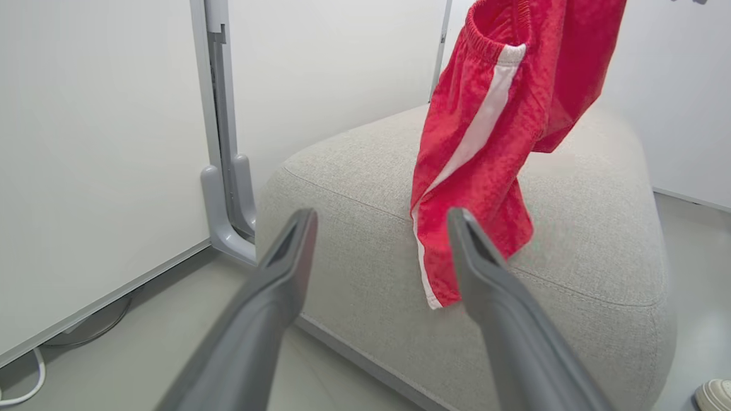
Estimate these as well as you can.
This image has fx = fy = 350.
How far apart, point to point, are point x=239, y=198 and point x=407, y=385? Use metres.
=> 0.540 m
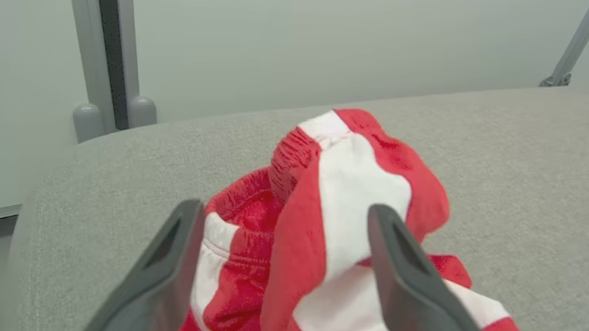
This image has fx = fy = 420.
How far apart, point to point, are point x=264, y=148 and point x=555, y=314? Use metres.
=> 0.242 m
